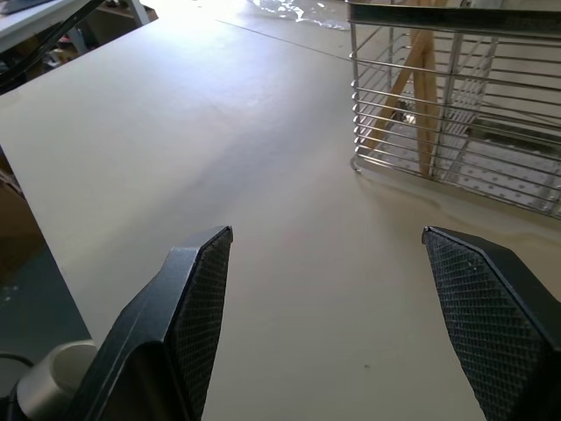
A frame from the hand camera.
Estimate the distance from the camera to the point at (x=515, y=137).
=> The camera is 29.4 cm from the point at (x=515, y=137).
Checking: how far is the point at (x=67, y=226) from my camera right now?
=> Approximately 33.9 cm.
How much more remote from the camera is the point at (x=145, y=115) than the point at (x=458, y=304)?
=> Roughly 36.9 cm.
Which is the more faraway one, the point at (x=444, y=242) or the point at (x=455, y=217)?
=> I think the point at (x=455, y=217).
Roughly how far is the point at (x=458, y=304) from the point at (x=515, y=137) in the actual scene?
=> Estimated: 28.0 cm.
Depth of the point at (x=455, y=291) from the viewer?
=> About 8.4 cm from the camera.
